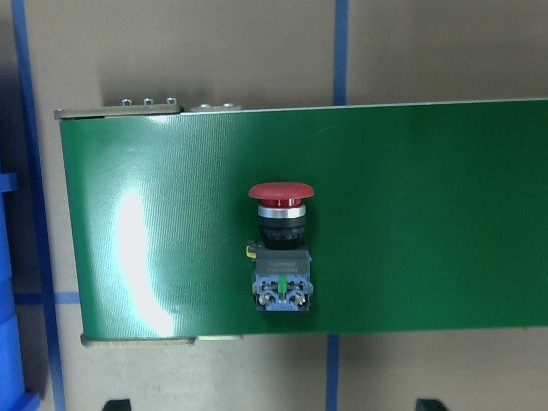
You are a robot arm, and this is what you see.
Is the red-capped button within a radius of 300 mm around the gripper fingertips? Yes
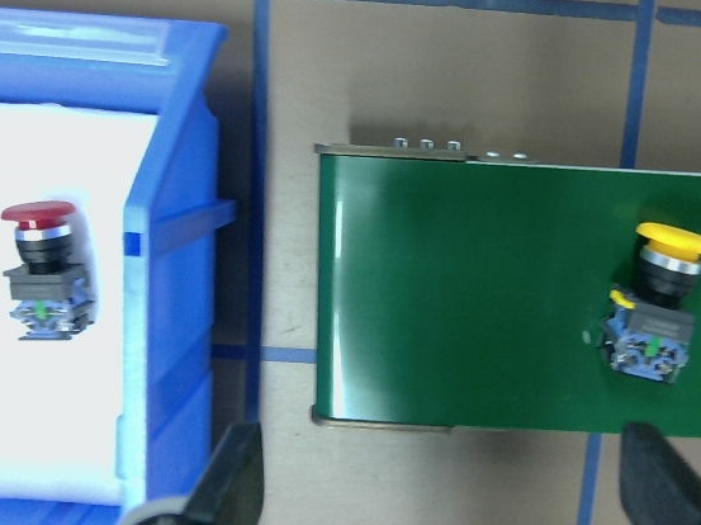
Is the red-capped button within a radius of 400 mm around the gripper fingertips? Yes
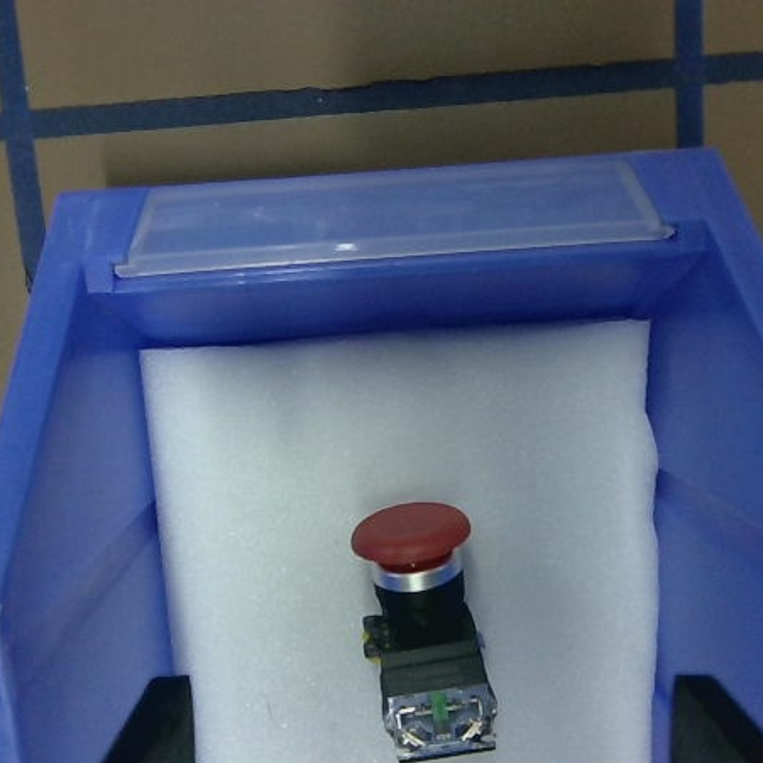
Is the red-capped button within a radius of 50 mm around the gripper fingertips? No
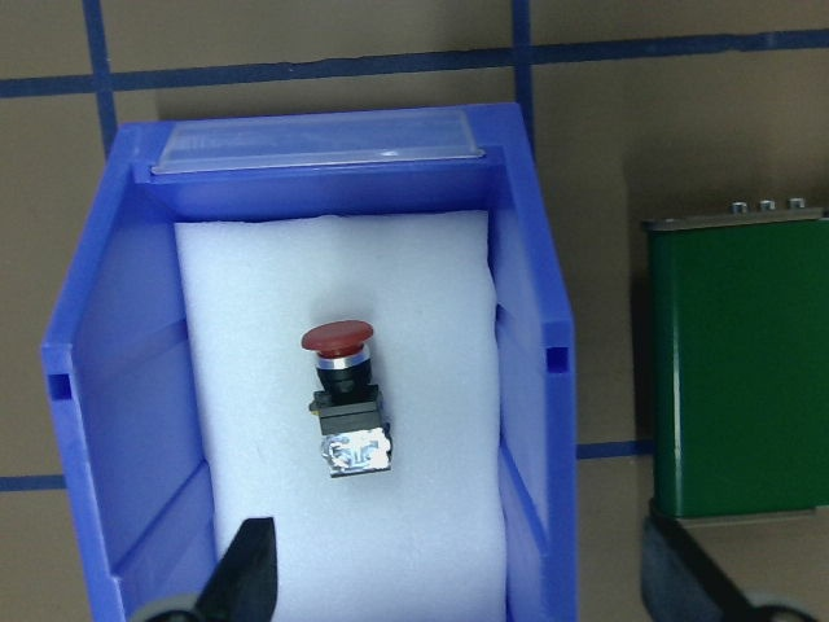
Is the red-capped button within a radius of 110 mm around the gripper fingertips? No
